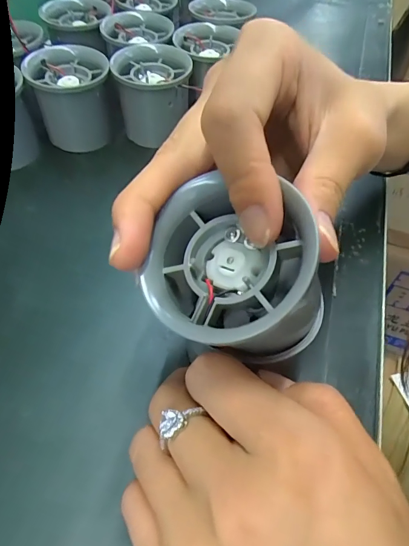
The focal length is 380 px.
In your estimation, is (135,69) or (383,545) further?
(135,69)

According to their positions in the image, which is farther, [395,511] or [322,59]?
[322,59]

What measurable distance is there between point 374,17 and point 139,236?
0.49 m

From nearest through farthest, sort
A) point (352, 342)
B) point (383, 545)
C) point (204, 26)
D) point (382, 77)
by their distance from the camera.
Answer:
point (383, 545)
point (352, 342)
point (204, 26)
point (382, 77)

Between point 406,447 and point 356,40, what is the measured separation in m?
0.42

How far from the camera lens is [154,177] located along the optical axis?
0.12 m

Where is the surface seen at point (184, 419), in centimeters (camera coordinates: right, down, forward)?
(-0.6, 4.5, 11.6)

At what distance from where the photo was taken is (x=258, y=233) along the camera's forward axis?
0.11m

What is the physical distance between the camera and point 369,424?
0.18 m

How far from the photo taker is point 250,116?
0.11m

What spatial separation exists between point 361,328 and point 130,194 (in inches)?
5.92

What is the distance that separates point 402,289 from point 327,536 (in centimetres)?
69.0

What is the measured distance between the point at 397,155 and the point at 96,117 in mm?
197

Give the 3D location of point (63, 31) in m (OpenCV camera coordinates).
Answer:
(-0.110, -0.188, 0.295)

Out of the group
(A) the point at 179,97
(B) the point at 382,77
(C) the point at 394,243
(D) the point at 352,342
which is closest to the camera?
(D) the point at 352,342

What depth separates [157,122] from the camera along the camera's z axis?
0.28m

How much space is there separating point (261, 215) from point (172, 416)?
0.07m

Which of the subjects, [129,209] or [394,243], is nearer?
[129,209]

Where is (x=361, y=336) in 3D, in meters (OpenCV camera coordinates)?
(0.084, 0.034, 0.203)

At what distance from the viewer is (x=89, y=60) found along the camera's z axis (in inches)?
10.53

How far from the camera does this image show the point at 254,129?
0.11m

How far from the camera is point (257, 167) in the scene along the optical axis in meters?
0.11

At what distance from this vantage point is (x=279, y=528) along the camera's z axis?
0.09 m
